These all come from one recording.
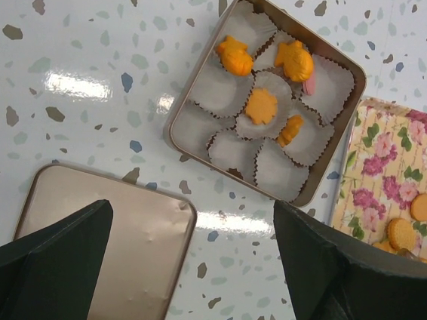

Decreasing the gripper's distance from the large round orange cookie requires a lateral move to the right.
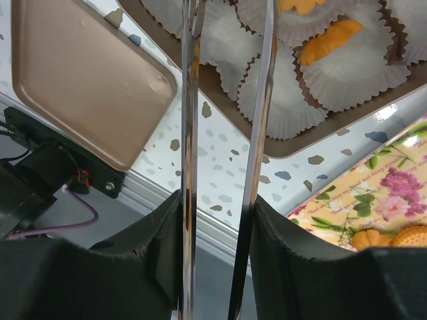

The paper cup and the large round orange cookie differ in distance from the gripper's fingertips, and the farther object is the large round orange cookie.
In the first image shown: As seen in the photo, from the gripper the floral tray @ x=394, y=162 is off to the right.
